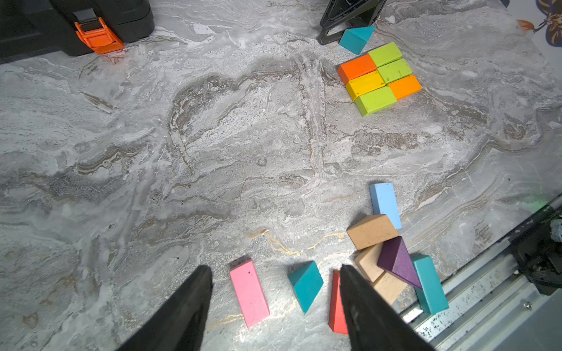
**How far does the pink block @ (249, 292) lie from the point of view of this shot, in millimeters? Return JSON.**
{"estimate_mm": 231}

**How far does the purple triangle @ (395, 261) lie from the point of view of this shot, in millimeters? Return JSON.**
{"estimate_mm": 230}

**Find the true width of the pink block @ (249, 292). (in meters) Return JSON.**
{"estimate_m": 0.030}

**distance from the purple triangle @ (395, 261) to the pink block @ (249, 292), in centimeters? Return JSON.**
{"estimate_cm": 17.4}

